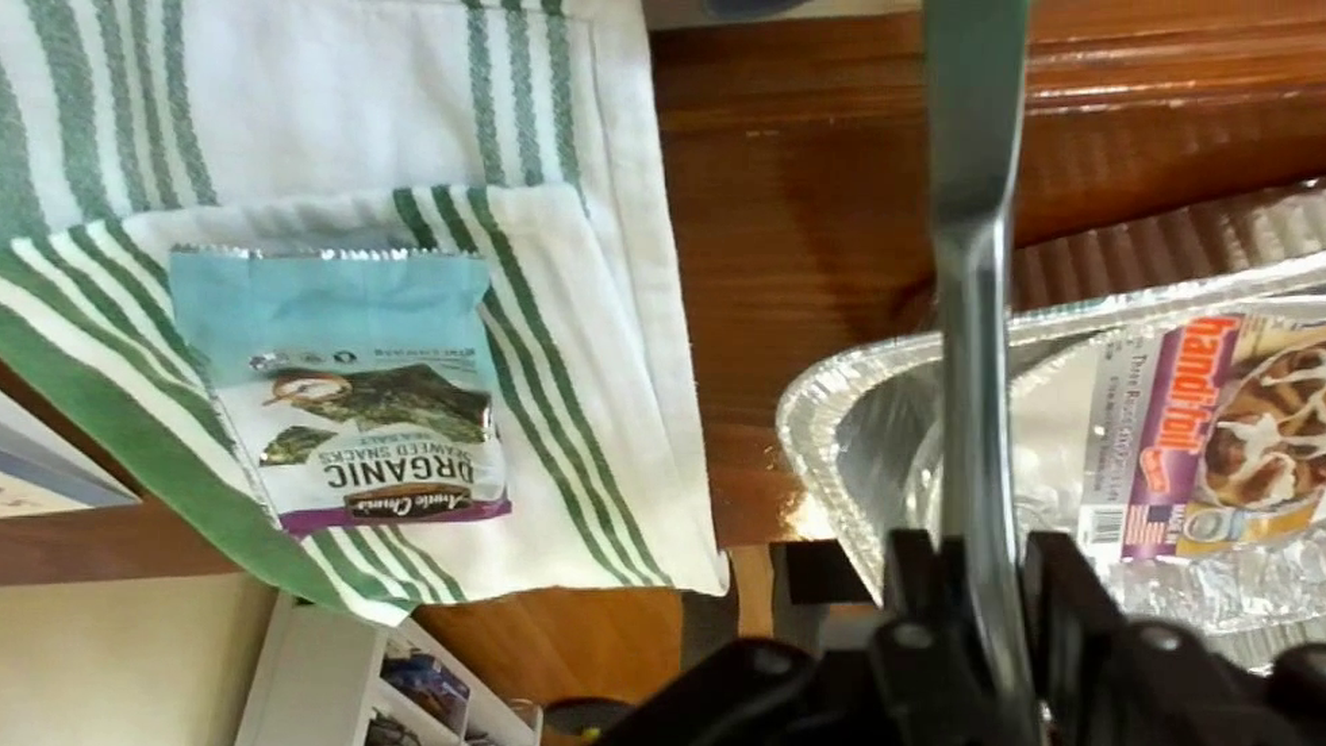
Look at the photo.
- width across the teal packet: 8 cm
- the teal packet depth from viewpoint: 30 cm
